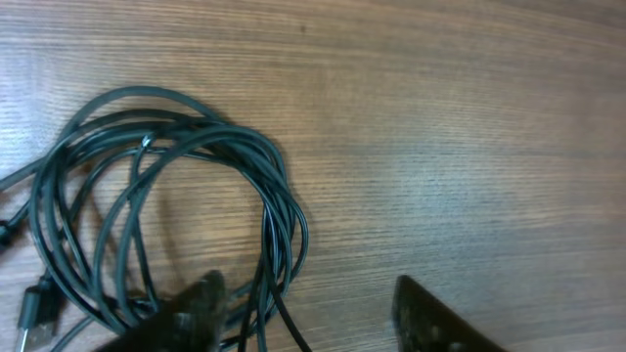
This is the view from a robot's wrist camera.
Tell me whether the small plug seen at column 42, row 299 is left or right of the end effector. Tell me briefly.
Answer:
It's left for the small plug seen at column 42, row 299.
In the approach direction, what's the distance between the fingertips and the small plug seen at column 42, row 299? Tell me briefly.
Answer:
2.6 centimetres.
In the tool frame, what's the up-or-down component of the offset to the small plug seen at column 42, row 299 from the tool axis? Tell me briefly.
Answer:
3.3 centimetres down in the tool frame.
